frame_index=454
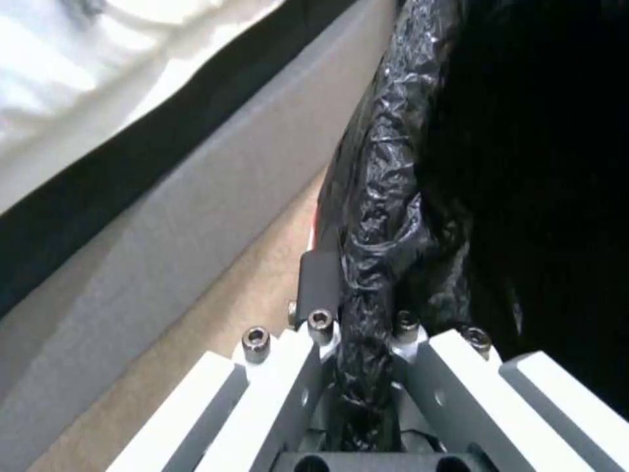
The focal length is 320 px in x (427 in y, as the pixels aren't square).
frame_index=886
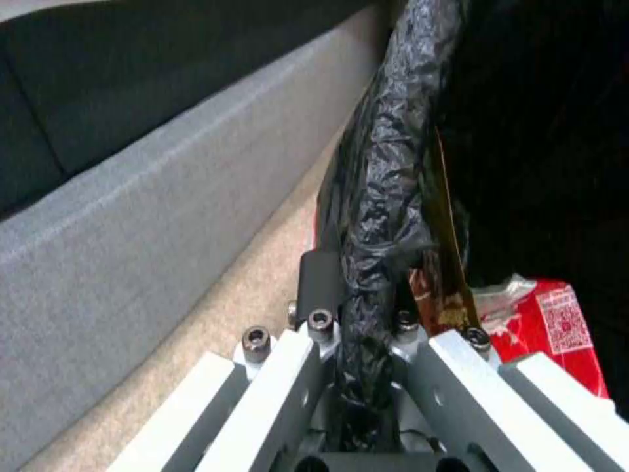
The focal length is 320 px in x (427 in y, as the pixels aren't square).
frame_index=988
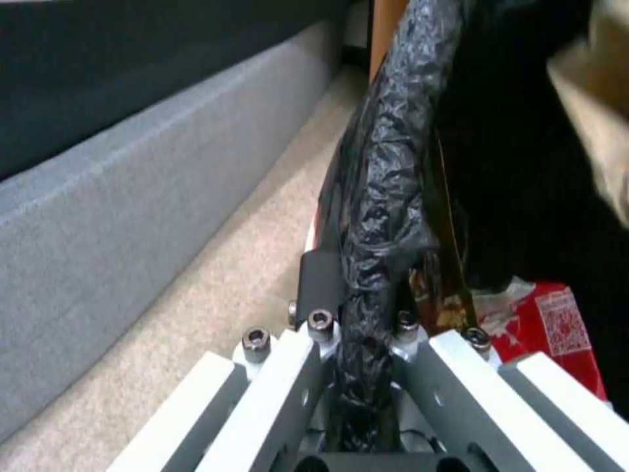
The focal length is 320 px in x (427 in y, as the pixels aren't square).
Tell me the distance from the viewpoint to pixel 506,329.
around 237 mm
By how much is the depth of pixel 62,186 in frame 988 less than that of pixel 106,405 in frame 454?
117 mm
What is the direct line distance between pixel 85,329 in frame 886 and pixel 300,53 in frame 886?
around 411 mm
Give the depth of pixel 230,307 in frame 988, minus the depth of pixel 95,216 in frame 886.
142 mm
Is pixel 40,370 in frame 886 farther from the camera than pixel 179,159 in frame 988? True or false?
false
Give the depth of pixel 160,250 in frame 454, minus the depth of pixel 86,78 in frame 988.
103 mm
